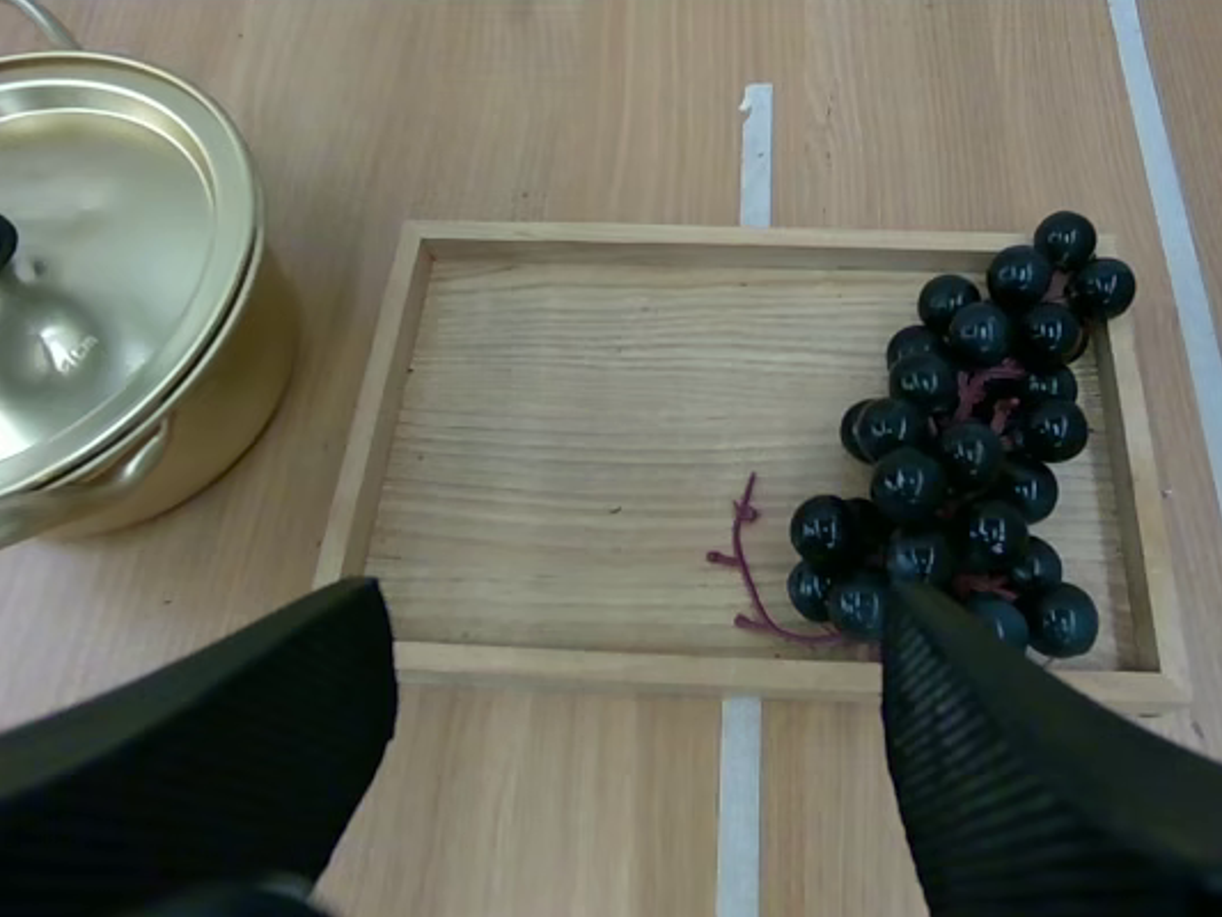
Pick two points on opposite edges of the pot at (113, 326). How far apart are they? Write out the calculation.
Actual span ≈ 15.3 cm
Edges: (149, 65), (149, 519)
Span in pixels = 519 - 65 = 454 px
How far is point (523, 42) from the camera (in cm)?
40.0
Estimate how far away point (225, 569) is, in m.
0.298
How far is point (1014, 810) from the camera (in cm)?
7.3
